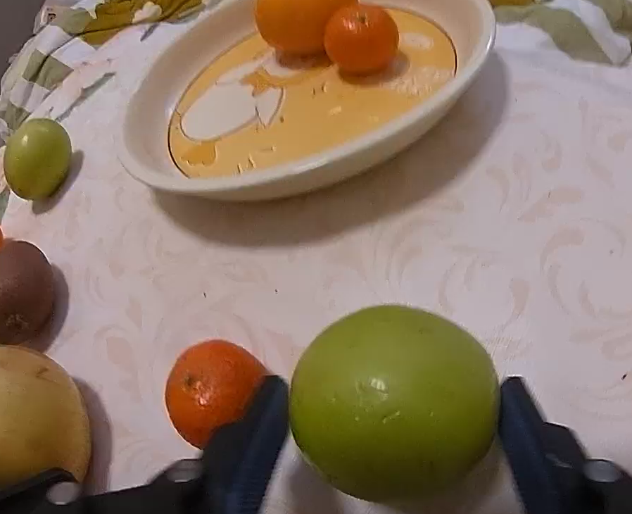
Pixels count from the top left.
The Euclidean distance from the cream dish seen at <481, 29> to point <307, 367> measures 16.1 cm.
The Euclidean distance from the large green fruit seen at <393, 403> to the desk seen at <601, 220> measures 11.4 cm.
The Euclidean distance from point <139, 187> to point <119, 191> measures 1.8 cm.
The Euclidean distance from point <129, 349> to point <510, 493> measures 15.7 cm.
The Euclidean distance from point <497, 350> to point <433, 350> measures 5.1 cm.
From the camera's viewpoint, the farther of the cream dish seen at <481, 29> and point <510, 493> is the cream dish seen at <481, 29>.
Checking the desk seen at <601, 220> against the large green fruit seen at <393, 403>, the one with less depth is the large green fruit.
